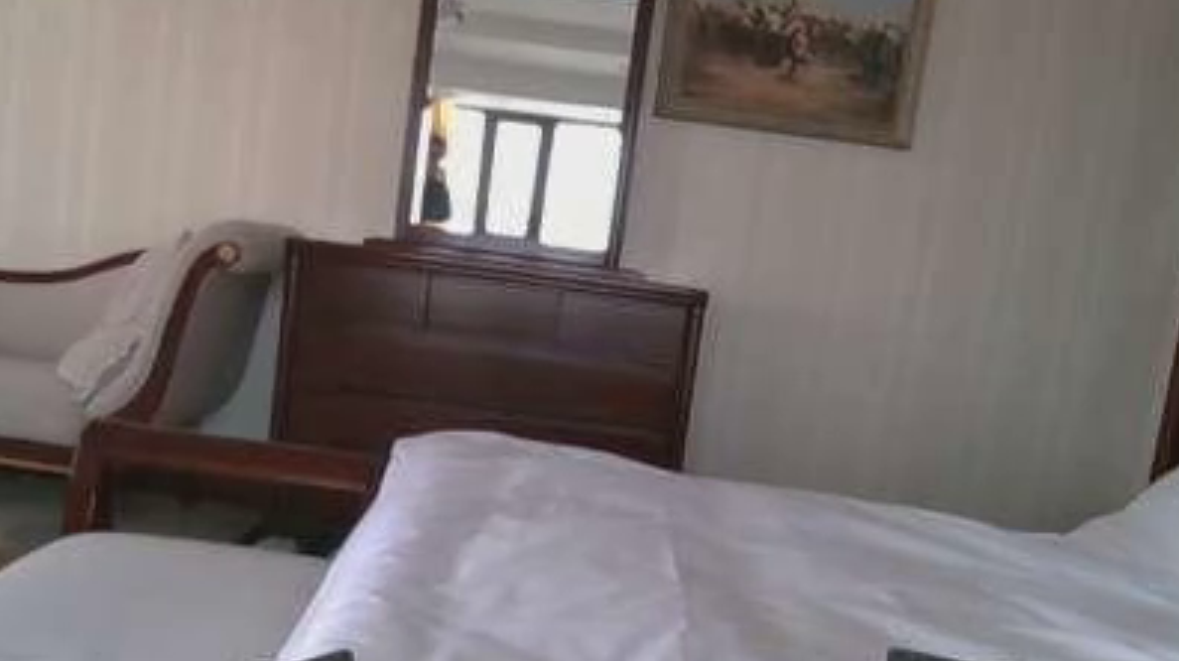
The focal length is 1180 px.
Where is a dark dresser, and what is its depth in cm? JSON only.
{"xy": [412, 337], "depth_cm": 318.1}
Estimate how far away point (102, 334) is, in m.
3.20
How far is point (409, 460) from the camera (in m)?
1.65
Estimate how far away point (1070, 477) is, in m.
3.72
